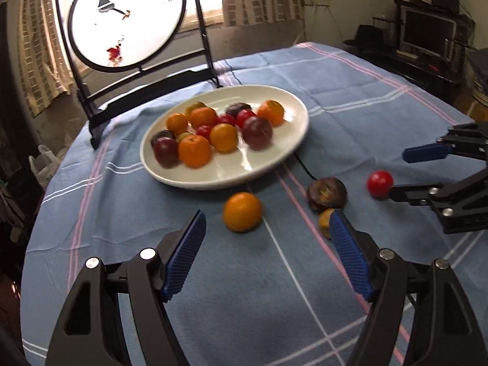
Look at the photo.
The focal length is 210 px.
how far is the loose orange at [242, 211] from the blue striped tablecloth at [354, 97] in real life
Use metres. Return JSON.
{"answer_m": 0.331}
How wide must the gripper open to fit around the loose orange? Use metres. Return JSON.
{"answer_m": 0.037}
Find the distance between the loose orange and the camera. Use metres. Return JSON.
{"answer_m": 0.182}
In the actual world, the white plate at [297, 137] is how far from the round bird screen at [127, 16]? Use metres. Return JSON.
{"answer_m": 0.458}
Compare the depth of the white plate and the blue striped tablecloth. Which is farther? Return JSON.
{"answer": "blue striped tablecloth"}
